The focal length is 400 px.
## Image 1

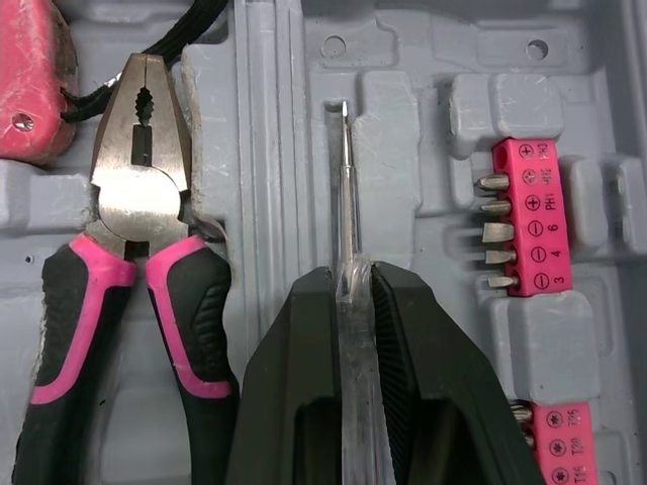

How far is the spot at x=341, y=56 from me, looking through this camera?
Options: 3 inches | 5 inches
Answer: 5 inches
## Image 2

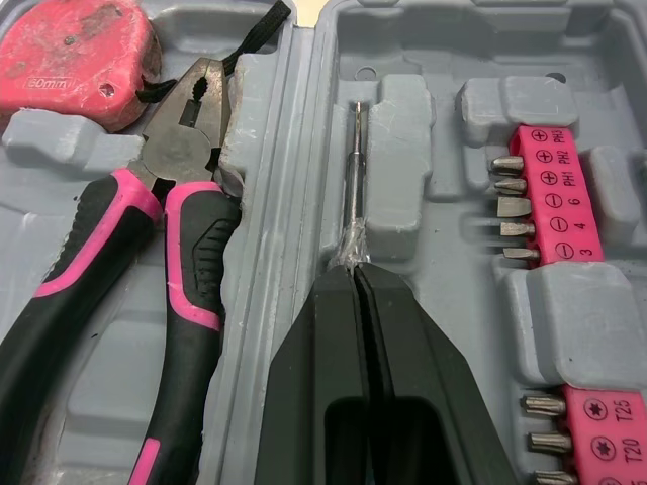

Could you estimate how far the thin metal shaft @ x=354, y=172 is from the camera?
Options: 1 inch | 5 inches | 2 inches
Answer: 5 inches
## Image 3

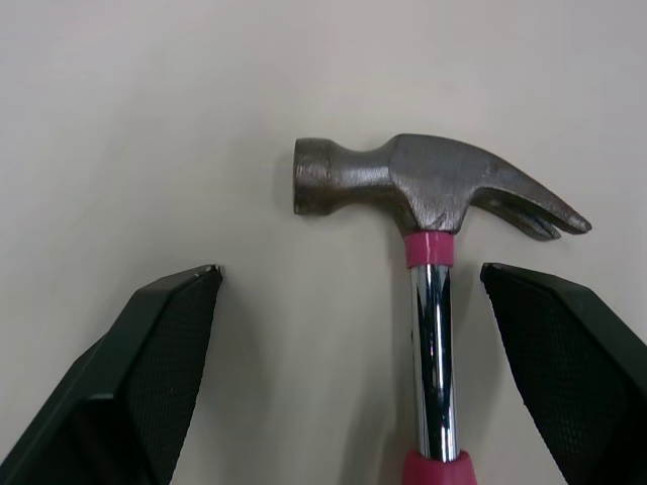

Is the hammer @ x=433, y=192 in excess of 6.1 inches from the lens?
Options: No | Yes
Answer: No
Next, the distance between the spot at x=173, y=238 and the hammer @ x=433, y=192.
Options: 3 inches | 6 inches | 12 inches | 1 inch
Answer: 3 inches
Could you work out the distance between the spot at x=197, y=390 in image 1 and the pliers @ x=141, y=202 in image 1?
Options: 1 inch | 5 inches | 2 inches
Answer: 2 inches
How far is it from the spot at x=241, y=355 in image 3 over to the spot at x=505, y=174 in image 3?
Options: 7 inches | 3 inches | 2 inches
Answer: 3 inches
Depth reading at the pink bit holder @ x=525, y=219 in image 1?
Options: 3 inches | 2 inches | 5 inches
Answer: 5 inches
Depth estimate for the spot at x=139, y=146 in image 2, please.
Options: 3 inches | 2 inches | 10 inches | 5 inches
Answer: 5 inches
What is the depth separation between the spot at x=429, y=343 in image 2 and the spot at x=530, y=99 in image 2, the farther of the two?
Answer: 2 inches.
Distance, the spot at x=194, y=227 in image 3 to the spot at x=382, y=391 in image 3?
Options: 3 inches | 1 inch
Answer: 3 inches
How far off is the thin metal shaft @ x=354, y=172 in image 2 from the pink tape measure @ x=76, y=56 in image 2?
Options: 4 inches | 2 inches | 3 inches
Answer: 4 inches
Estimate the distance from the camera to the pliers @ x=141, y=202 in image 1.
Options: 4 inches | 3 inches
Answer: 4 inches
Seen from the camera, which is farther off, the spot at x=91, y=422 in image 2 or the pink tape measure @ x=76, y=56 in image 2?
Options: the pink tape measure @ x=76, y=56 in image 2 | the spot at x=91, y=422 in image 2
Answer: the pink tape measure @ x=76, y=56 in image 2
